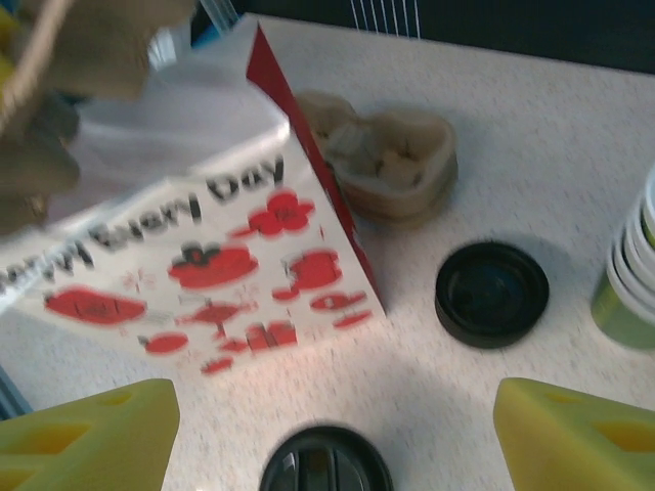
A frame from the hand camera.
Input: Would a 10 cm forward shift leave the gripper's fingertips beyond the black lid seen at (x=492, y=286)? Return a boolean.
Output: false
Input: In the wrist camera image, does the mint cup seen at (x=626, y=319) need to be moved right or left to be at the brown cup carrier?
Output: left
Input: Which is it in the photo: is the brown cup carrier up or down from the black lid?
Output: up
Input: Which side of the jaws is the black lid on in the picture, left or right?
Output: right
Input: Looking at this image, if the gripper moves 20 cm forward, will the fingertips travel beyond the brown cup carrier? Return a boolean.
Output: false
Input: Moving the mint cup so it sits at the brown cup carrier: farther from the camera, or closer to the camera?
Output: farther
